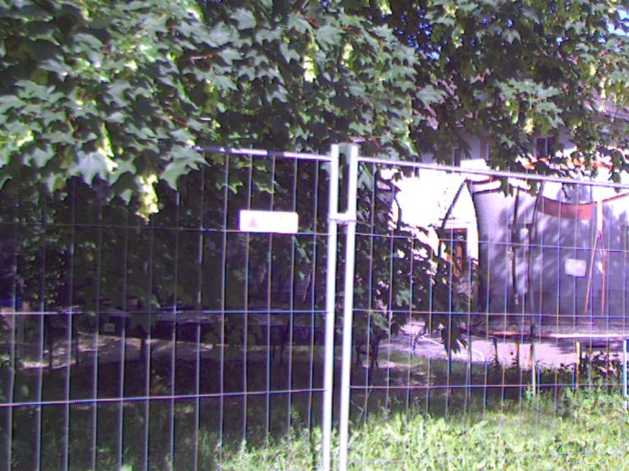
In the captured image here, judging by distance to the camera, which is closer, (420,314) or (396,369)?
(420,314)

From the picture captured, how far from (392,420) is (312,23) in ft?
12.4

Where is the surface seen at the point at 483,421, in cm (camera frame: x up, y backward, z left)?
(-156, -743, -148)

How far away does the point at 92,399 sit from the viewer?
8.80 metres

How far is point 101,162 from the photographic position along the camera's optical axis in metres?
3.12

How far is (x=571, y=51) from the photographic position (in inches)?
181

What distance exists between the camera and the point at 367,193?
8453 mm

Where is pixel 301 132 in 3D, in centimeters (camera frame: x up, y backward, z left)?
(49, -445, 5)

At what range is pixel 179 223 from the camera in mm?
6827

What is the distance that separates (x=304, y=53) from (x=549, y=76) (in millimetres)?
2174

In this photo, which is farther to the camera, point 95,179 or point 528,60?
point 528,60

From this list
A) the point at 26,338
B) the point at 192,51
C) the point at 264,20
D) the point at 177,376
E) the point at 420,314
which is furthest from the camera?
the point at 26,338

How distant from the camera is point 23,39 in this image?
3.17 metres

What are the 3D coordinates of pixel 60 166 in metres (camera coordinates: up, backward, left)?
(0.22, -3.16, 0.85)

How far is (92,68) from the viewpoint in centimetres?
307

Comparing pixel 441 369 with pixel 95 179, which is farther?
pixel 441 369

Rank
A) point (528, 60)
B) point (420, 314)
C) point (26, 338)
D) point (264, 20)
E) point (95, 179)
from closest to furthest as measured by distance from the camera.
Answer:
point (95, 179) < point (264, 20) < point (528, 60) < point (420, 314) < point (26, 338)

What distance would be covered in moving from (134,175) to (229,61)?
0.80 metres

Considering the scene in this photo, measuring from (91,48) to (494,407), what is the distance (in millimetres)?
6018

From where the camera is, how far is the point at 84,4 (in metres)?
3.43

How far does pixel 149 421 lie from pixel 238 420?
2.92ft

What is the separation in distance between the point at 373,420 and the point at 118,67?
469 centimetres

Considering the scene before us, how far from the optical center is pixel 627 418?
7459 millimetres
